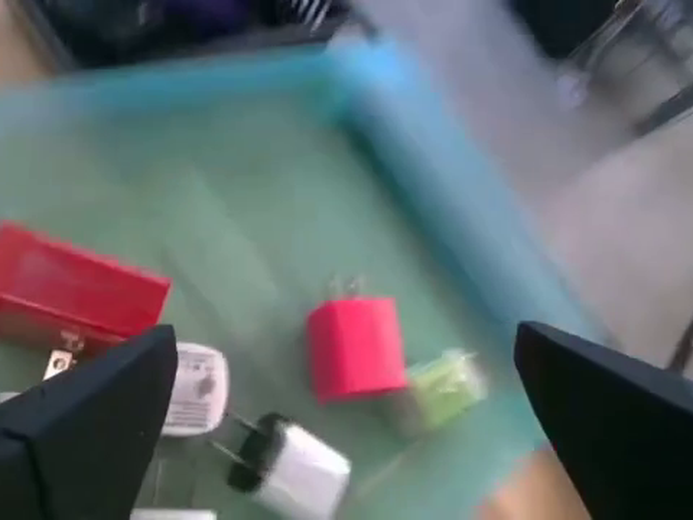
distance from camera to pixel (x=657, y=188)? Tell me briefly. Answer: The depth of pixel (x=657, y=188) is 237.8 centimetres.
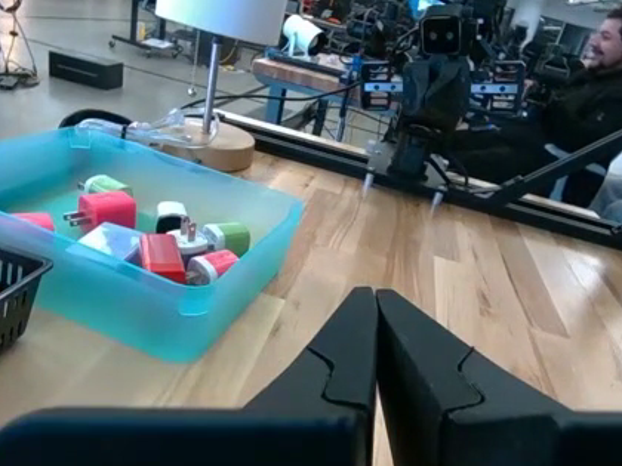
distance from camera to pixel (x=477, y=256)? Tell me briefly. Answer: The depth of pixel (x=477, y=256) is 57.5 centimetres.
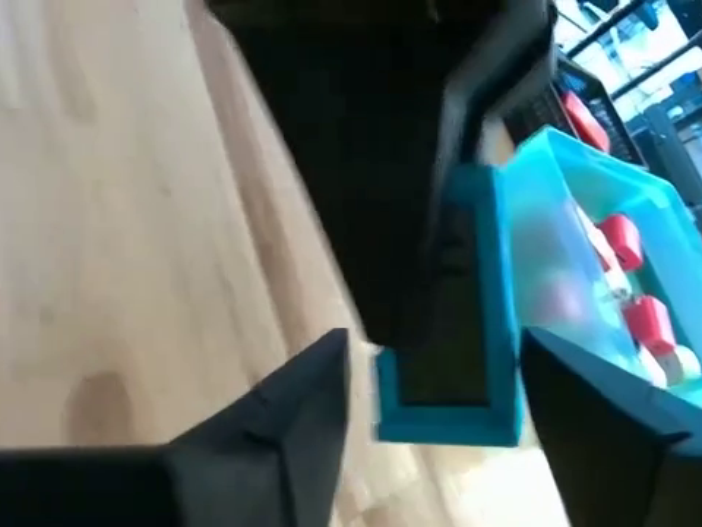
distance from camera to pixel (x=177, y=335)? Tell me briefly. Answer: The depth of pixel (x=177, y=335) is 16.8 centimetres.
